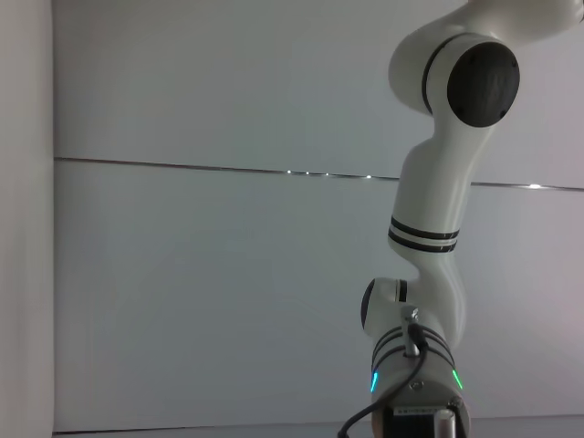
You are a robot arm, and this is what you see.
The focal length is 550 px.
the surface at (226,295) range from camera = 81.9 centimetres
the surface at (257,186) camera range = 78.9 centimetres
depth reading for the surface at (209,387) = 84.9 centimetres
the surface at (241,271) depth estimate = 81.4 centimetres
range to the surface at (127,286) = 79.4 centimetres
the surface at (158,130) distance from lens = 74.8 centimetres
